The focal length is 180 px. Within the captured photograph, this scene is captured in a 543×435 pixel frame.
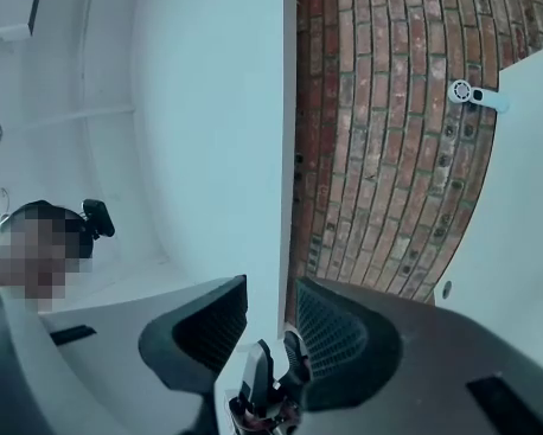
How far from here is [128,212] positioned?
1.533m

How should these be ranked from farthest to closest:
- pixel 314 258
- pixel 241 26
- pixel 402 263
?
pixel 314 258, pixel 402 263, pixel 241 26

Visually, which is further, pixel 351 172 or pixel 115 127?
pixel 115 127

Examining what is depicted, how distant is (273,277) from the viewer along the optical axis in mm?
897

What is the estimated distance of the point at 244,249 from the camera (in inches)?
36.96

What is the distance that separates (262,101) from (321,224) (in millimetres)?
549

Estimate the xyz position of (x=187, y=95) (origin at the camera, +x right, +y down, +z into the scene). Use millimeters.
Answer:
(-433, -611, 729)

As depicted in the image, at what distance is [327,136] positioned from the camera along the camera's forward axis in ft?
1.941

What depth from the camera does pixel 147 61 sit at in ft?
2.777

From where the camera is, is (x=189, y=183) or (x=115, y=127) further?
(x=115, y=127)

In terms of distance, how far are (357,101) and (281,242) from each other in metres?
0.612

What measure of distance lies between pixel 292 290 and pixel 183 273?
1.296 meters

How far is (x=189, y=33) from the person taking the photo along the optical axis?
0.556m

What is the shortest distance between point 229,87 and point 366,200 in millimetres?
683

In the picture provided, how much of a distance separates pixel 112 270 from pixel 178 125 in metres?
1.748

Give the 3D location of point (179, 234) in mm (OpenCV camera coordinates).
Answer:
(-780, 159, 1444)

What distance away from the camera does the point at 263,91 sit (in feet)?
1.664

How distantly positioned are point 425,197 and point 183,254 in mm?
1774

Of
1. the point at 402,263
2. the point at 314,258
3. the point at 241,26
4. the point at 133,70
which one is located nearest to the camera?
the point at 241,26

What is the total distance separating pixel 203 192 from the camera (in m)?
0.962

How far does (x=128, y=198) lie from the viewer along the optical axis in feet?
4.878

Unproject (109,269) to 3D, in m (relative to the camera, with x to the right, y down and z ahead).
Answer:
(-1.688, 0.621, 1.512)

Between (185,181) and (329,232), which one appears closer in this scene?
(329,232)
